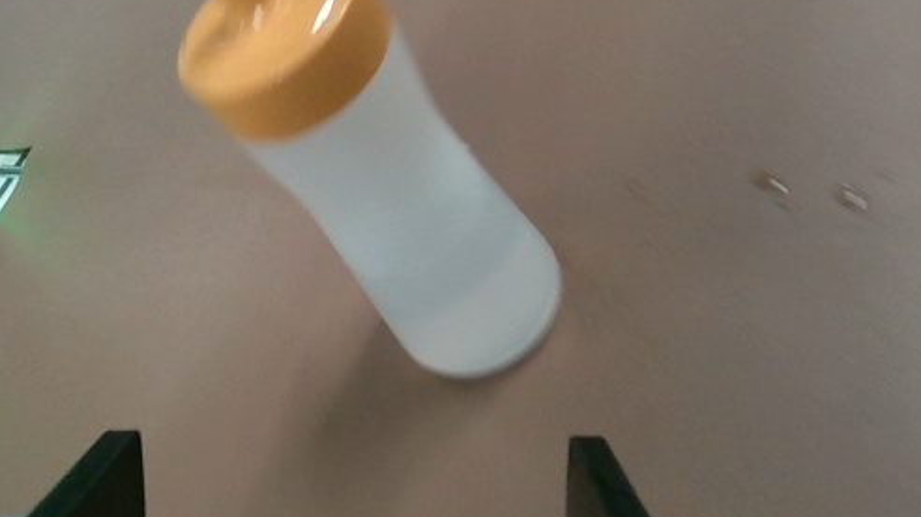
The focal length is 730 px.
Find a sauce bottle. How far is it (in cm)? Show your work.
Location: (423, 205)
Edge pixels: (257, 161), (412, 59)
Size in pixels = √((412 − 257)² + (161 − 59)²) = 186 px
Actual size ≈ 4.4 cm
Distance = focal length × actual size / size in pixels = 730 × 4.4 / 186 = 17.3 cm
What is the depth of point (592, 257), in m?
0.284
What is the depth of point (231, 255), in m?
0.371
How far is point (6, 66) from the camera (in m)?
0.623
